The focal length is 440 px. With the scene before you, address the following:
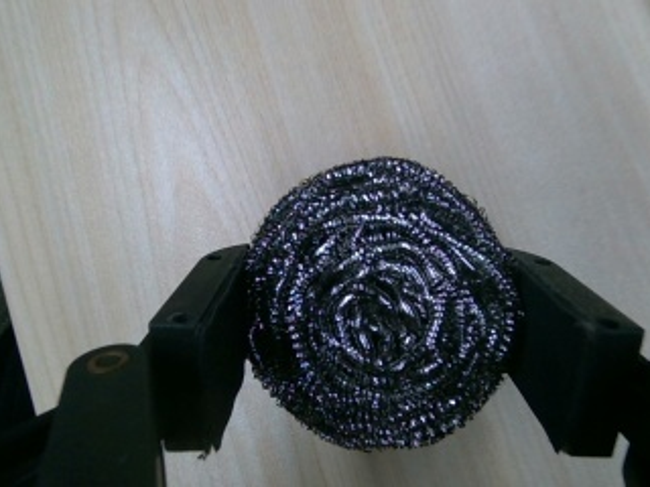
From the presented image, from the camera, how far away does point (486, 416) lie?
12.8 centimetres

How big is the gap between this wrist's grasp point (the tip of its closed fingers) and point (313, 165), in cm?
4.2

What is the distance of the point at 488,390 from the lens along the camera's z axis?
0.241ft

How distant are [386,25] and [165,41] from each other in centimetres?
7.2

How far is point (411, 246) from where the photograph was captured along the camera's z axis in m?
0.072

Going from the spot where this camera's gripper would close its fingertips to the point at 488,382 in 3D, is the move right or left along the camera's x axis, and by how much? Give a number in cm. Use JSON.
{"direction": "right", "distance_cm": 1.8}

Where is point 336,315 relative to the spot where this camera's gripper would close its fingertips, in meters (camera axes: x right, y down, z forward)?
(-0.008, 0.005, -0.040)

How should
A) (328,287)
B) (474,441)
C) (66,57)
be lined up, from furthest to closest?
1. (66,57)
2. (474,441)
3. (328,287)

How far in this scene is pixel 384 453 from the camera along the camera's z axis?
0.130 m

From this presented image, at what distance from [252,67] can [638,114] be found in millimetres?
118

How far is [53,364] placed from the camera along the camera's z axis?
0.466ft

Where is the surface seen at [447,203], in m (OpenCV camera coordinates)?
(0.021, -0.007, 0.075)

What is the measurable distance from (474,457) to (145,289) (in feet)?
0.368

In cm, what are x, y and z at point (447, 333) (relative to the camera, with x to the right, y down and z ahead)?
(2.0, 1.5, 7.1)

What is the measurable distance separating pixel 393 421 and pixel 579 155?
0.102 meters

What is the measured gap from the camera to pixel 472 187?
0.132m

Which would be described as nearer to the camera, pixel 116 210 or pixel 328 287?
pixel 328 287

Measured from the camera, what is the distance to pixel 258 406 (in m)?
0.135

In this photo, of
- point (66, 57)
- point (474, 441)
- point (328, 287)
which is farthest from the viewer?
point (66, 57)

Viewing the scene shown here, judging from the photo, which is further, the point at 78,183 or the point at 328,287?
the point at 78,183

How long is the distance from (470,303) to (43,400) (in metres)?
0.140

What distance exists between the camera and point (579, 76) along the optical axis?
131 millimetres

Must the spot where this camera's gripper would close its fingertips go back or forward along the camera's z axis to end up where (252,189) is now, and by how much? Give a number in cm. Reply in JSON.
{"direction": "forward", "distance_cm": 2.7}

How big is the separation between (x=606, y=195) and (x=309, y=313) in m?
0.104

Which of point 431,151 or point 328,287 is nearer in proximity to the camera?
point 328,287

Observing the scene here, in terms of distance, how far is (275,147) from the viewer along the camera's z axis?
0.139 m

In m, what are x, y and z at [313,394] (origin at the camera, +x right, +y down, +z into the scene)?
(-0.002, 0.025, 0.074)
